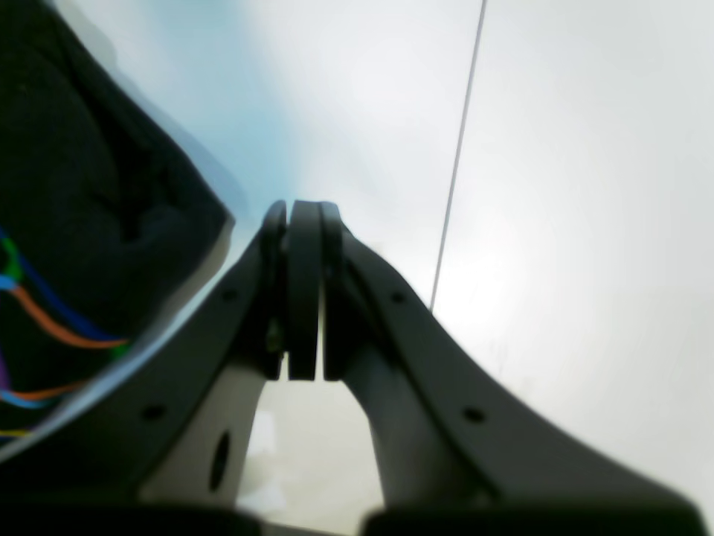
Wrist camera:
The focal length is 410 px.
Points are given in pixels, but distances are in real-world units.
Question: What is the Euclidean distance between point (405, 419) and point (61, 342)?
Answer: 19.2 cm

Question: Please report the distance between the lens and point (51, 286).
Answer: 17.9 cm

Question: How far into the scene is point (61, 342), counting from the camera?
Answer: 18.5 cm

